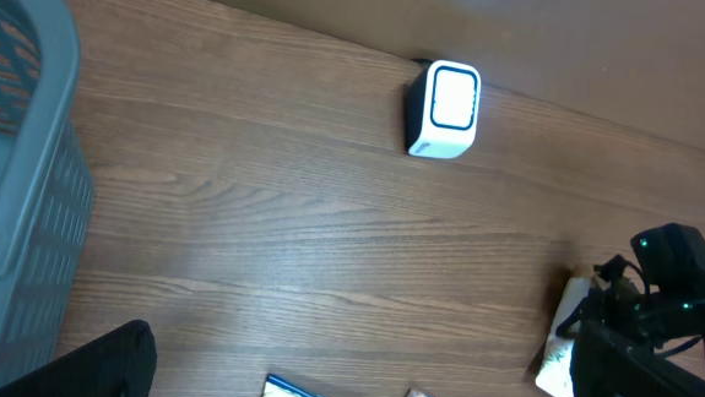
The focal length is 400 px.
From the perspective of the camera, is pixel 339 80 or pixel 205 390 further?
pixel 339 80

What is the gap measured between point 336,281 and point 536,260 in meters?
0.352

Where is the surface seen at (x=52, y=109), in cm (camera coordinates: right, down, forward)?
(-16.0, -4.7, 21.2)

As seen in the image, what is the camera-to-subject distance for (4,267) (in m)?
0.195

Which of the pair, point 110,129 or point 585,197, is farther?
point 585,197

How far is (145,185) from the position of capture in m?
0.466

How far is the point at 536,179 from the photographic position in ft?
2.273

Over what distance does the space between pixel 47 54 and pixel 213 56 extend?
33.1cm

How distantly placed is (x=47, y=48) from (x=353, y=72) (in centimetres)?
43.4

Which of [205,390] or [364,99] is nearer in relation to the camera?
[205,390]

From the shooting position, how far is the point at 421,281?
1.872 feet

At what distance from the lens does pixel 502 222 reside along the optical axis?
0.646m

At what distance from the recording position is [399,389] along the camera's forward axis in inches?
20.66

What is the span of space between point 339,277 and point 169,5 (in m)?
0.421

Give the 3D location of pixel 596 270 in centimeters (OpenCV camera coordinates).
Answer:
(37.0, 10.9, 59.5)

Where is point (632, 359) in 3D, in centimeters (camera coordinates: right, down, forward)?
(5.2, 3.0, 7.2)

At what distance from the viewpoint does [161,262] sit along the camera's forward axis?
17.92 inches

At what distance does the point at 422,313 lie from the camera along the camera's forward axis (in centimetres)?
56.1

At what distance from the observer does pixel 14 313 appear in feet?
0.829

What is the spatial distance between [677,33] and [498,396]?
582 mm

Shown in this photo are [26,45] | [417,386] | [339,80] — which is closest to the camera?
[26,45]

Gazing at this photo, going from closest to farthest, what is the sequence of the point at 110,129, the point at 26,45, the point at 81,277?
the point at 26,45 → the point at 81,277 → the point at 110,129

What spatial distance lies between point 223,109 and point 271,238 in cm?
17.9
